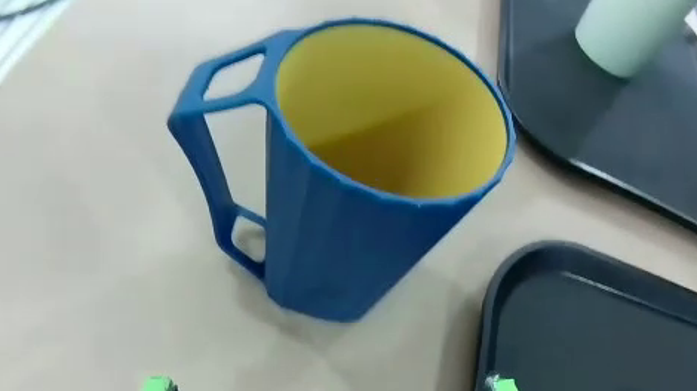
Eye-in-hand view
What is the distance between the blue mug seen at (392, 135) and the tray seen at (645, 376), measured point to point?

0.204 meters

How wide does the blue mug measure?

0.089 meters

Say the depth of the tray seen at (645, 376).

0.264 meters

